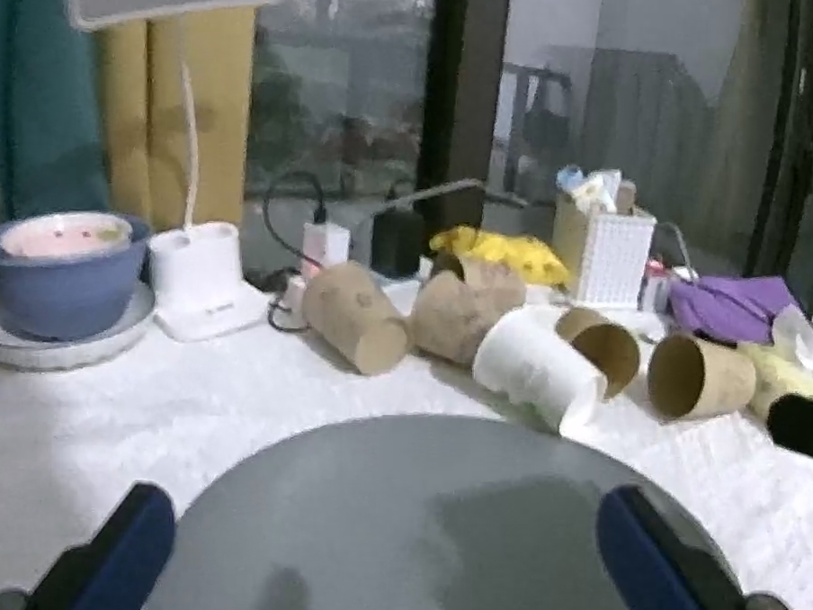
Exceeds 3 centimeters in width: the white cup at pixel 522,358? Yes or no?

Yes

